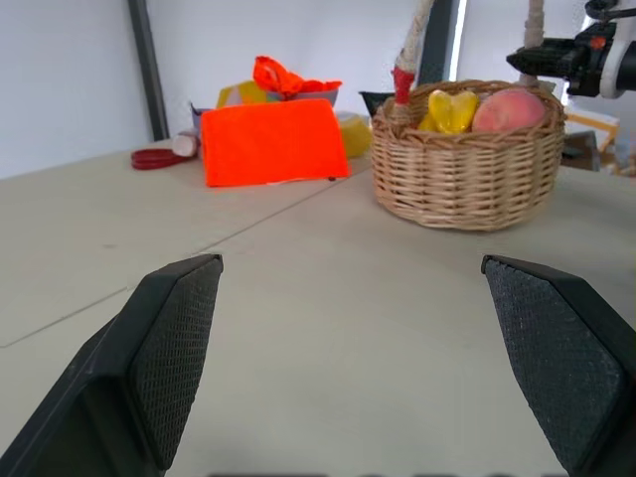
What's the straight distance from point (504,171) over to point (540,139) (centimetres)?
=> roughly 4.5cm
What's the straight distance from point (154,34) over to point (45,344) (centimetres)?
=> roughly 83.9cm
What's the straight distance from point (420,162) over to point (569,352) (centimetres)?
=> roughly 31.6cm
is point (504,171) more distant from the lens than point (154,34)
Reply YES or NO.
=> NO
